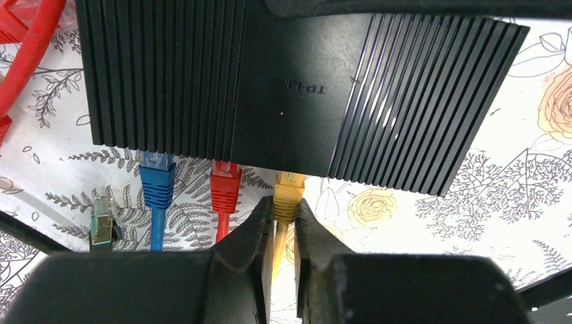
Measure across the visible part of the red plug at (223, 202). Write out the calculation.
Actual size ≈ 1.2 cm
Edge pixels: (211, 200), (236, 204)
Size in pixels = sqrt((236 - 211)^2 + (204 - 200)^2) = 25 px
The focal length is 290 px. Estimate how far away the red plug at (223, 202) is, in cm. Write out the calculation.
Depth = focal length * actual size / size in pixels = 290 * 1.2 / 25 = 13.9 cm
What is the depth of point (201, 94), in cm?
10.0
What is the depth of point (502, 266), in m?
0.176
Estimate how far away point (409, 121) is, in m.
0.104
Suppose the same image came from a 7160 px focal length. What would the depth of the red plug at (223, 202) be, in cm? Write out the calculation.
Depth = focal length * actual size / size in pixels = 7160 * 1.2 / 25 = 343.7 cm
